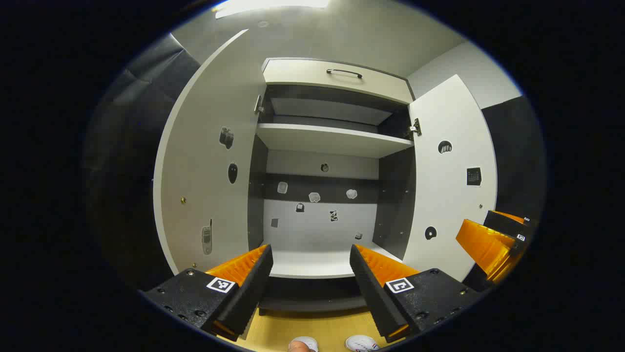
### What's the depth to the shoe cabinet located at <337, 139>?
44.8 centimetres

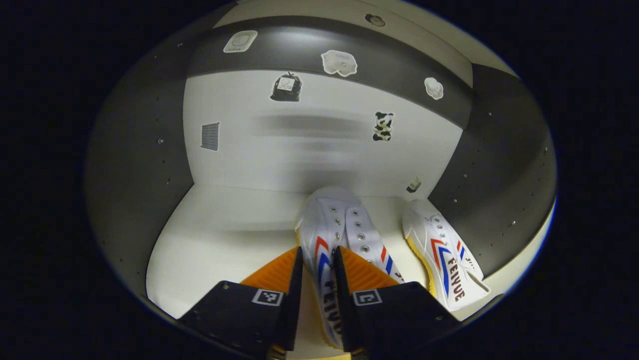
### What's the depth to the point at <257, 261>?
13.6 centimetres

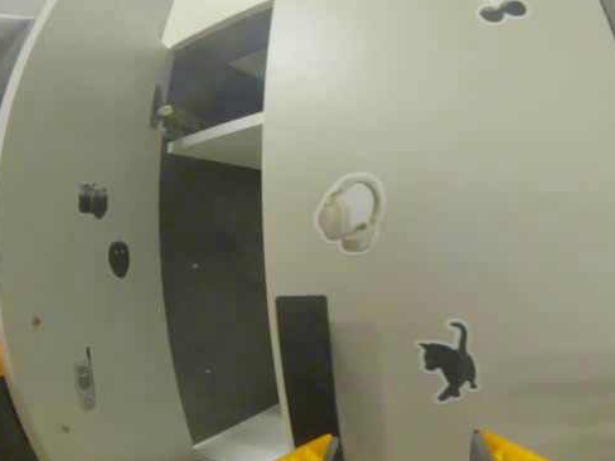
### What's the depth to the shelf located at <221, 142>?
47.9 centimetres

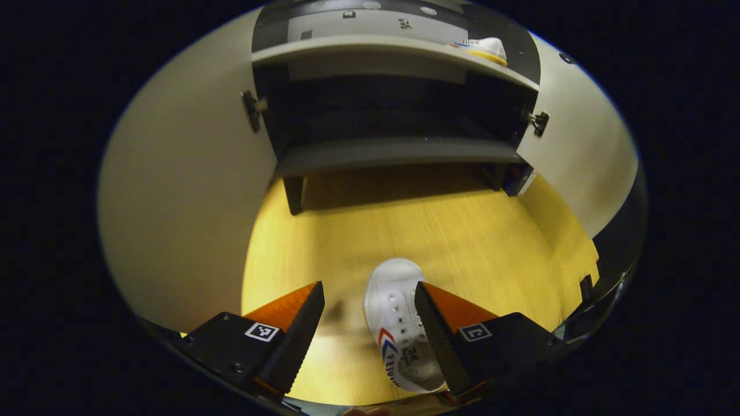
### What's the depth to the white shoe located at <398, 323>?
16.8 centimetres

